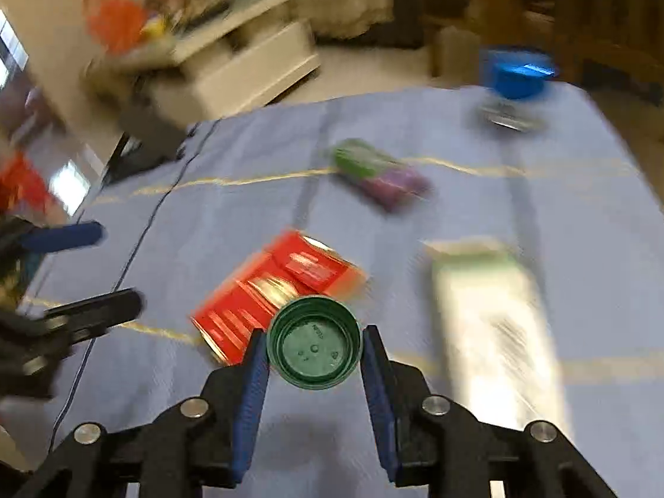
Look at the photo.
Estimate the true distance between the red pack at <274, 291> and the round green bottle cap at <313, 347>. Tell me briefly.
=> Estimated: 10.6 centimeters.
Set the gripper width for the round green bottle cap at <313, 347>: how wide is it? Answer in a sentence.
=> That'd be about 3.0 centimeters.
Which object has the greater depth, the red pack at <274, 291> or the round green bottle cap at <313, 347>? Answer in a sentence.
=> My answer is the red pack.
